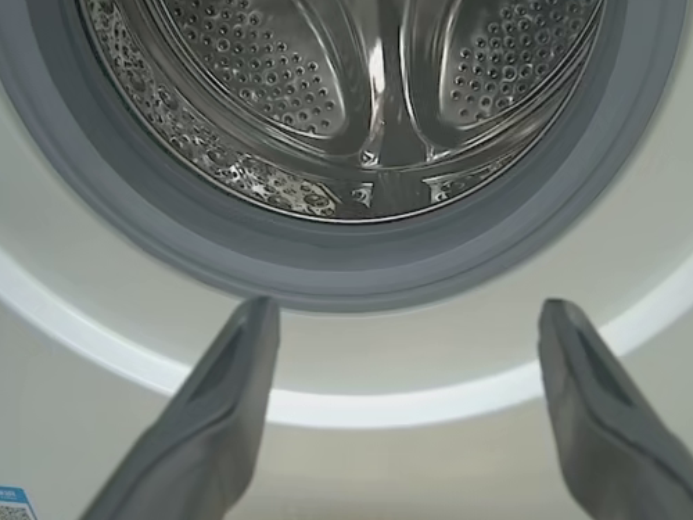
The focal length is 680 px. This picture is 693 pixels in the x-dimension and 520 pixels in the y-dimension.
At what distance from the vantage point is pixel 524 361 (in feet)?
1.322

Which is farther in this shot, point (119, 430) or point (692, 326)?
point (119, 430)

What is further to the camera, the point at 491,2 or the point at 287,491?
the point at 491,2

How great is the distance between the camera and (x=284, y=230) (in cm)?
41.1

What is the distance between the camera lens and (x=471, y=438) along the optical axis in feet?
1.385

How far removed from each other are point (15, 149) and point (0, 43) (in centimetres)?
5.8

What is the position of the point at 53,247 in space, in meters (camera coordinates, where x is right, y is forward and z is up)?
(-0.165, 0.399, 0.007)

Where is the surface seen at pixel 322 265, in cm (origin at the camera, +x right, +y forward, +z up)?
(-1.4, 39.5, -0.3)

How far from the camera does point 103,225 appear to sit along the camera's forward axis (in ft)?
1.273

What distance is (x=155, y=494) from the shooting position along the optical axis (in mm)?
76

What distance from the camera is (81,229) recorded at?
0.391 meters

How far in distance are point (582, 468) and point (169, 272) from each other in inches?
13.54

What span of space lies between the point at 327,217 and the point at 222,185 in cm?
6.9

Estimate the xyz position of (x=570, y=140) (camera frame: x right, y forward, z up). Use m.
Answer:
(0.110, 0.327, 0.059)

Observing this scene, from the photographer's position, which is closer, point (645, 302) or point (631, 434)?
point (631, 434)

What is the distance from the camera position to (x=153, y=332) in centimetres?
42.8

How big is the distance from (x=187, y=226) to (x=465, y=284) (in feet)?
0.515

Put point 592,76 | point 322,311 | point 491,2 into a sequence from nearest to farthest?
point 592,76
point 322,311
point 491,2

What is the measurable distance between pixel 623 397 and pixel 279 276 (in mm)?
321

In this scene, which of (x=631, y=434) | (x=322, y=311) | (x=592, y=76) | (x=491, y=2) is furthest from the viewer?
(x=491, y=2)

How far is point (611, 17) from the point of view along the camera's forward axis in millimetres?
296

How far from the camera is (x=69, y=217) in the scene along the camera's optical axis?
0.386m
